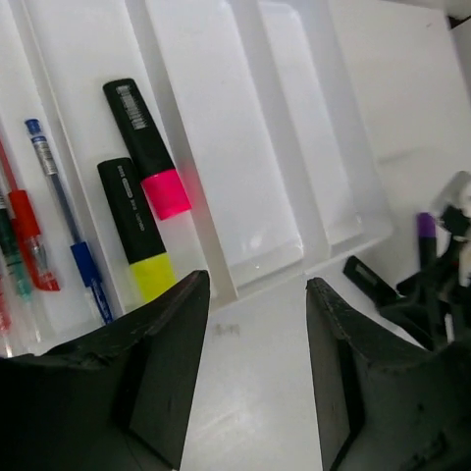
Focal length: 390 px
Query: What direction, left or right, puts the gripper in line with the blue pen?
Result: left
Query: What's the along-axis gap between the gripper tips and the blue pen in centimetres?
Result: 5.7
